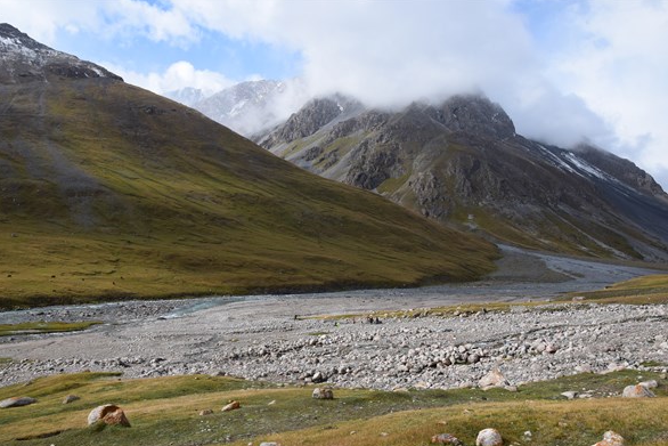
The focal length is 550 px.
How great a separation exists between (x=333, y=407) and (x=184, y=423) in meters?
7.45

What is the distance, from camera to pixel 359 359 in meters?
48.1

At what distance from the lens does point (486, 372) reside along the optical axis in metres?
39.0

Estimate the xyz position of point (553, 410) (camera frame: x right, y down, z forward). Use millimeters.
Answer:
(9187, 7833, 23174)

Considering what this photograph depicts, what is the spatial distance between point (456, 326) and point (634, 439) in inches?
1907

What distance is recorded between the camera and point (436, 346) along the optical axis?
5209 cm

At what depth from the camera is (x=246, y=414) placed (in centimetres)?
2795

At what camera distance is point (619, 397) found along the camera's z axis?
1073 inches

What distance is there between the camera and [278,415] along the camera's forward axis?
27.6 metres

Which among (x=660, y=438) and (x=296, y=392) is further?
(x=296, y=392)

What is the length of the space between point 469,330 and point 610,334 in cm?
1587

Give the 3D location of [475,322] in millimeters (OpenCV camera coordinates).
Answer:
(18501, 12947, 72196)

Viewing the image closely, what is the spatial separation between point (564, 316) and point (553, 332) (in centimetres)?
1701

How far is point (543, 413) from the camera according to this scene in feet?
74.4

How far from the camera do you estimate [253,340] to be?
66939 millimetres

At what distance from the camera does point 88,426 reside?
27153mm

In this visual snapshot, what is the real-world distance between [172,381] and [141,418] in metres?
11.6

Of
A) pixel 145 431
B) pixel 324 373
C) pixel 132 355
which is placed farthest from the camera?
pixel 132 355

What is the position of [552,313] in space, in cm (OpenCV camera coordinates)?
(3097, 1280, 7855)

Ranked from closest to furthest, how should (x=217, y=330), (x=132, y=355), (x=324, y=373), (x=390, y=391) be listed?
(x=390, y=391)
(x=324, y=373)
(x=132, y=355)
(x=217, y=330)

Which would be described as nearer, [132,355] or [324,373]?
[324,373]

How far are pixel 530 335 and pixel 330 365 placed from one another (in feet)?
72.1

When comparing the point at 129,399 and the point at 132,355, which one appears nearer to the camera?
the point at 129,399
